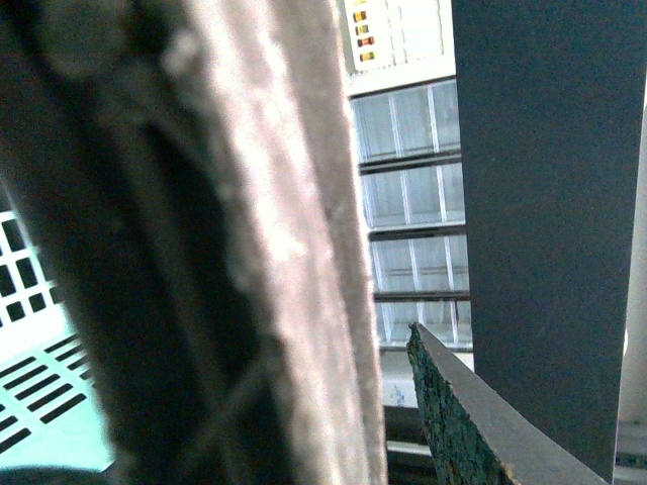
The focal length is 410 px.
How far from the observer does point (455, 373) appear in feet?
0.263

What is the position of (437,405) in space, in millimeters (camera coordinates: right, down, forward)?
(24, 32, 83)

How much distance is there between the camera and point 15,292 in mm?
291

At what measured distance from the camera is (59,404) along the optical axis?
26.3 centimetres

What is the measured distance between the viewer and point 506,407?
7.3 cm

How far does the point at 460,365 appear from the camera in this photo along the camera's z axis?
0.266 ft

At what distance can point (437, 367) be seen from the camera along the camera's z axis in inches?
3.23

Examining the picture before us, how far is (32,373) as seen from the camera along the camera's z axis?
0.284 m

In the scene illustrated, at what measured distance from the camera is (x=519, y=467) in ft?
0.189

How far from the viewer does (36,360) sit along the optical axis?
0.294 meters

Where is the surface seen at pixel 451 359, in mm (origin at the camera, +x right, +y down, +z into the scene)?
(27, 24, 86)

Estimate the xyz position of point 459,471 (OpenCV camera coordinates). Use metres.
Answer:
(0.024, 0.040, 0.072)
